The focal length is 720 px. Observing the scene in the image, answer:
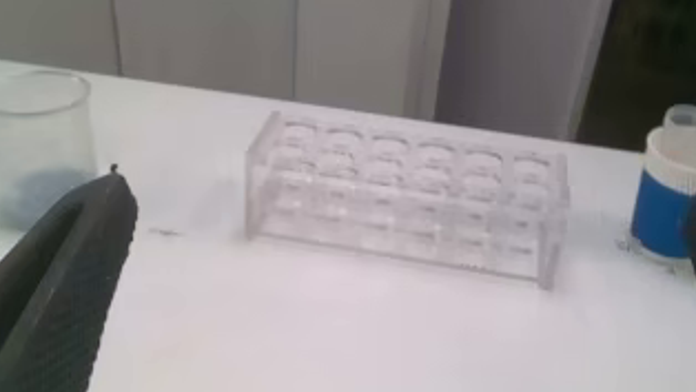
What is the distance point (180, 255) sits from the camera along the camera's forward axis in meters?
0.538

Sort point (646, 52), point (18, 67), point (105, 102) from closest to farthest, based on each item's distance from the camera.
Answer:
point (105, 102), point (18, 67), point (646, 52)

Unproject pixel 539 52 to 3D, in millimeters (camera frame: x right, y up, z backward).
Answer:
(341, 255, -1296)

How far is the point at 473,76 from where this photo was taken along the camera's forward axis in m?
1.438

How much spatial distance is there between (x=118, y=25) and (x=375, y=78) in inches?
24.53

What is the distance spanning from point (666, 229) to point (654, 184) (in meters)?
0.037

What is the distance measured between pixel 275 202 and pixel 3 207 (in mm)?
219

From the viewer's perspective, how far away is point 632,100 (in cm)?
256.5

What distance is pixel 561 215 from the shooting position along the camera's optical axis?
50.6 cm

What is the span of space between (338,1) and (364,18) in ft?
0.300

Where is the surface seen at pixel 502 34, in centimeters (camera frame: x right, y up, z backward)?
(28.6, 29.8, -135.2)

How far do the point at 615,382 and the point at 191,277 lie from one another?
29.7 centimetres

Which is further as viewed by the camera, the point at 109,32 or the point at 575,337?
the point at 109,32

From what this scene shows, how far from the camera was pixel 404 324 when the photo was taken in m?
0.488

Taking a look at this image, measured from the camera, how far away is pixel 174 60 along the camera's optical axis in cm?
158.1

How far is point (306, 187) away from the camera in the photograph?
56.0 centimetres

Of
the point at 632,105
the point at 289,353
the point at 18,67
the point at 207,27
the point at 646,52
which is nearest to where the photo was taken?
the point at 289,353

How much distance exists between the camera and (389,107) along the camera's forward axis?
1.274 meters

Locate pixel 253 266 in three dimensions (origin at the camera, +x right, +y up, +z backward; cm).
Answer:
(-6.9, -5.3, -53.1)

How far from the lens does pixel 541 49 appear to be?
1.294 metres

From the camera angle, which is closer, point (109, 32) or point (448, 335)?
point (448, 335)

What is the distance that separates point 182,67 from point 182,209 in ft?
3.470

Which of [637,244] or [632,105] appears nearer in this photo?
[637,244]
